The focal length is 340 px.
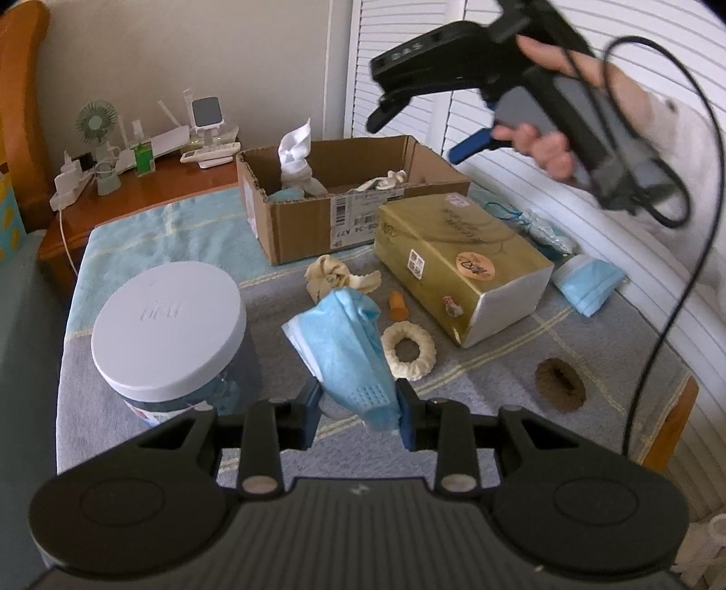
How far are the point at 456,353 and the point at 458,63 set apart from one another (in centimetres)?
20.9

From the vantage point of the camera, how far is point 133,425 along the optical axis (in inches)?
7.24

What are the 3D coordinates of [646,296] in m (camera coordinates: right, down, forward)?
(0.351, -0.011, 0.301)

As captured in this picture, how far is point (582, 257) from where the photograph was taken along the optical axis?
301 millimetres

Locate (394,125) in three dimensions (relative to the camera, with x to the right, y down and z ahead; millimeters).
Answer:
(86, -430, 722)

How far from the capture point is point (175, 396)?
0.478 feet

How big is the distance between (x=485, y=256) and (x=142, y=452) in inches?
9.49

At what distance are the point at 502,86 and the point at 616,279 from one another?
0.235 m

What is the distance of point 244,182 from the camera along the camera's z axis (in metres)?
0.329

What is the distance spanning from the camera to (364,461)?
187 mm

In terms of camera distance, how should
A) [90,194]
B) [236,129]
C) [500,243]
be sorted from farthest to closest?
[236,129]
[90,194]
[500,243]

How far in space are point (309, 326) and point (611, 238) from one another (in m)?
0.395

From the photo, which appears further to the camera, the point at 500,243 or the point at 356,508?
the point at 500,243

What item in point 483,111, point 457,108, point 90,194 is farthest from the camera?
point 90,194

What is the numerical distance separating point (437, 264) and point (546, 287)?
0.501ft

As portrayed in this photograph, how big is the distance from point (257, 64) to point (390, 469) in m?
0.980

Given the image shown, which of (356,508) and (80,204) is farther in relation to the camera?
(80,204)

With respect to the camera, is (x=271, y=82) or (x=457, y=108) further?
(x=271, y=82)

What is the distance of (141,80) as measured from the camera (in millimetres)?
590

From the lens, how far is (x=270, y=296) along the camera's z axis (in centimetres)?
28.2

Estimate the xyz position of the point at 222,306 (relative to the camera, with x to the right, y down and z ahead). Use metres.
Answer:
(-0.075, 0.001, 0.175)

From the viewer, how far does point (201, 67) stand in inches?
25.83

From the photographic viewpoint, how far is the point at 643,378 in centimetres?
22.8
